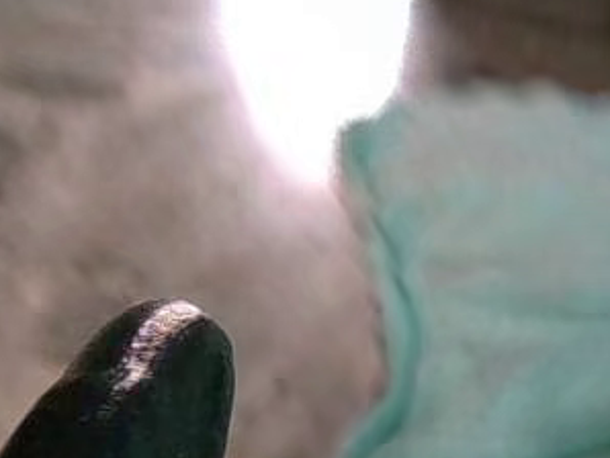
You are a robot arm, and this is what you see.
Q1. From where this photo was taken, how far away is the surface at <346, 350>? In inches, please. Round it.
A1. 30 in

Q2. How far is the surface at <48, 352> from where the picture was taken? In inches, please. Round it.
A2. 30 in

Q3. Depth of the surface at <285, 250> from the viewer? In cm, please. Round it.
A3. 88 cm

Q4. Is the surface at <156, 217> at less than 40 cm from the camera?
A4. No

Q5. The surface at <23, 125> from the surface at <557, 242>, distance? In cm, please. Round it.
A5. 98 cm

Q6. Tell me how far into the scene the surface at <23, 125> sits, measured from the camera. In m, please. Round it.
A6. 1.04 m

